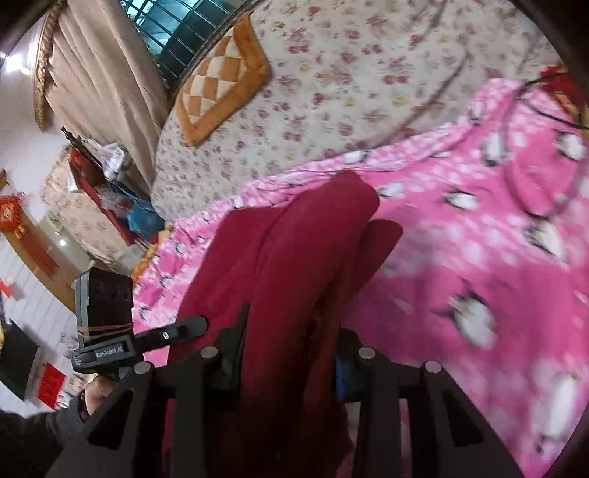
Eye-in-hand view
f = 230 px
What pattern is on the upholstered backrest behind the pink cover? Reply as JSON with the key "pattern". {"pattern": "floral"}
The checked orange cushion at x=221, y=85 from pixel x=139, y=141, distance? 27.3 inches or so.
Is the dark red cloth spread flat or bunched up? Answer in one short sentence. It is bunched up.
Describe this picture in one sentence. A gripper holds a bunched-up dark red cloth over a bright pink patterned cover, with a floral sofa or bed back, a curtain and a cluttered room behind, all seen at a tilt.
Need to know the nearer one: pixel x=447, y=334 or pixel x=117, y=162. Closer: pixel x=447, y=334
